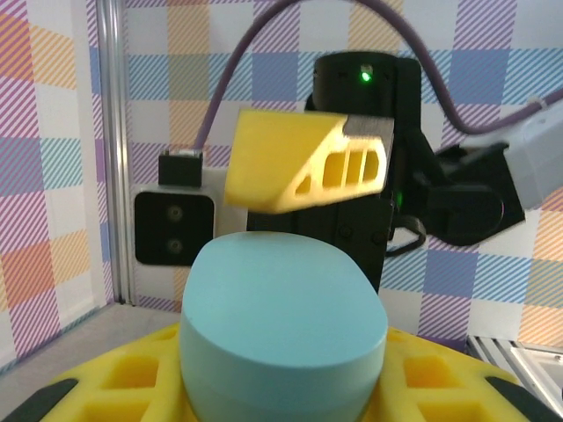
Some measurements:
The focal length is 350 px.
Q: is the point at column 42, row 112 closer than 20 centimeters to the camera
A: no
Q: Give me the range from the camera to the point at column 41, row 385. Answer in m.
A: 0.484 meters
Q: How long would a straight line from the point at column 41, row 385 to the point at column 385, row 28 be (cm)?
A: 78.0 centimeters
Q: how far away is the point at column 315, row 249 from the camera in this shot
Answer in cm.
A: 8.8 centimeters
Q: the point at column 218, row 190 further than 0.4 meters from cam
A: no
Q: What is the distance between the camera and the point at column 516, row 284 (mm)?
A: 622 millimeters
